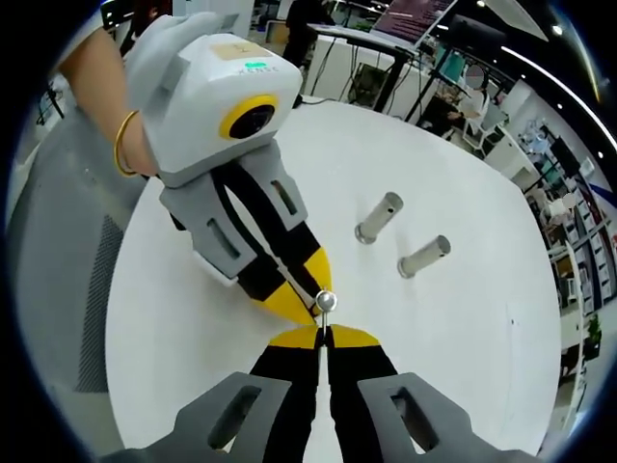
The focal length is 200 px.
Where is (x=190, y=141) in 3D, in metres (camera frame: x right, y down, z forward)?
(-0.049, -0.036, 0.061)

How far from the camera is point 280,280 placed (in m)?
0.118

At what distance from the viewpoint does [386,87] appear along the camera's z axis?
557 mm

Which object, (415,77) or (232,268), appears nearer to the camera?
(232,268)

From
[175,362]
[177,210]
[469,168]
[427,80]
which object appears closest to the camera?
[177,210]

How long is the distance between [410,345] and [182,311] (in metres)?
0.220

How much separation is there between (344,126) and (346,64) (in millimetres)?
1590

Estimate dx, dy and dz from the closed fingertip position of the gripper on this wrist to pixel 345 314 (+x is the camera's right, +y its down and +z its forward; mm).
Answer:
(21, 10, 51)

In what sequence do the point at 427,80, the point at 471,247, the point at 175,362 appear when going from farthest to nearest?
the point at 427,80 > the point at 471,247 > the point at 175,362

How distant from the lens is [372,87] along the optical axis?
5.152 ft

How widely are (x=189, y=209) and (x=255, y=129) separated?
0.053 metres

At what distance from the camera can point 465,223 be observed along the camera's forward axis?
28.8 centimetres

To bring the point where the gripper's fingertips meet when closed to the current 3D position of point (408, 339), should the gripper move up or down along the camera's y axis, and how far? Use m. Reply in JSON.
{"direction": "down", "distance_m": 0.044}

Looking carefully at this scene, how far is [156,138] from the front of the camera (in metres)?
0.055

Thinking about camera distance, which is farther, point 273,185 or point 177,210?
point 273,185

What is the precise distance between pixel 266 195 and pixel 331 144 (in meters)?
0.208

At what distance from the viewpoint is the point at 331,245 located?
20.7 centimetres

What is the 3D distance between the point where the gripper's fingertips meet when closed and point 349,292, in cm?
6.8

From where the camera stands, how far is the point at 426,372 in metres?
0.161

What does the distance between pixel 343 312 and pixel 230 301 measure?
0.332ft

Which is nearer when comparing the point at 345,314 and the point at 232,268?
the point at 232,268

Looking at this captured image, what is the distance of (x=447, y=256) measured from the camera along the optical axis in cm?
24.2

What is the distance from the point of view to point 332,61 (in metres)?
1.272

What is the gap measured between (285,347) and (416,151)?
0.406 metres

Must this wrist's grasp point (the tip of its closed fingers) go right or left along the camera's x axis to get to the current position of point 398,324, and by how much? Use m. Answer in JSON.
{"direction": "right", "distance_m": 0.077}

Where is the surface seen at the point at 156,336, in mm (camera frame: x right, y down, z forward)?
(-144, 89, 123)

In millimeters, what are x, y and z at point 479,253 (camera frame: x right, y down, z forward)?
(271, 29, 265)
